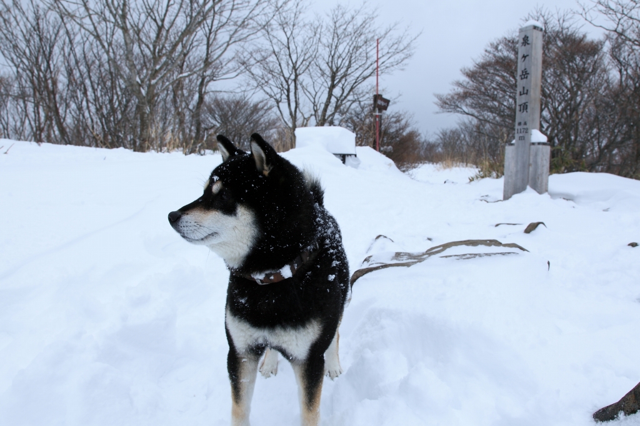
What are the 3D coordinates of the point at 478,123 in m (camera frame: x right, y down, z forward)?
(7.28, -4.12, 14.87)

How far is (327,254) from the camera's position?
1.70 metres

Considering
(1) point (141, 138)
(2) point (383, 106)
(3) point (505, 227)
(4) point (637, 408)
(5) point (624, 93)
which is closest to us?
(4) point (637, 408)

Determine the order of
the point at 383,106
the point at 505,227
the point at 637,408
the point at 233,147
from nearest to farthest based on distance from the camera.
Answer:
1. the point at 637,408
2. the point at 233,147
3. the point at 505,227
4. the point at 383,106

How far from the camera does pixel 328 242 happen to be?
1.75m

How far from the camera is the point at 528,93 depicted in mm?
6301

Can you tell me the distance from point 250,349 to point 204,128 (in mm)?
14703

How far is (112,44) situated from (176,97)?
8.35 ft

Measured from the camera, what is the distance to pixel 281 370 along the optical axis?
83.6 inches

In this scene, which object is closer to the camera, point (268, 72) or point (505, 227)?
point (505, 227)

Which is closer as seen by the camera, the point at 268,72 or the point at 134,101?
the point at 134,101

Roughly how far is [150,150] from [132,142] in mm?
3822

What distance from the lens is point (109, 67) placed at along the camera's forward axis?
11.8 metres

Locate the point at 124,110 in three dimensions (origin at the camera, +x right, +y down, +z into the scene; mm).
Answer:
(-7374, -3846, 12180)

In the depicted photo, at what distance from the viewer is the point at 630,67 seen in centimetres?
794

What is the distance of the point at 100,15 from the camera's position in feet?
32.2

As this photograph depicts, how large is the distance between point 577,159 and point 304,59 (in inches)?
471

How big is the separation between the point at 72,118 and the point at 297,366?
48.2ft

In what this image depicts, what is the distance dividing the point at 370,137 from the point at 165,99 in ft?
27.4

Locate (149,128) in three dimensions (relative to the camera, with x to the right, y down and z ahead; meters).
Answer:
(-5.43, -2.70, 10.32)

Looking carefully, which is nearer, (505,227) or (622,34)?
(505,227)

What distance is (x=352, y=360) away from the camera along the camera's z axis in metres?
2.04

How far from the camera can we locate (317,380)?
1.52 meters
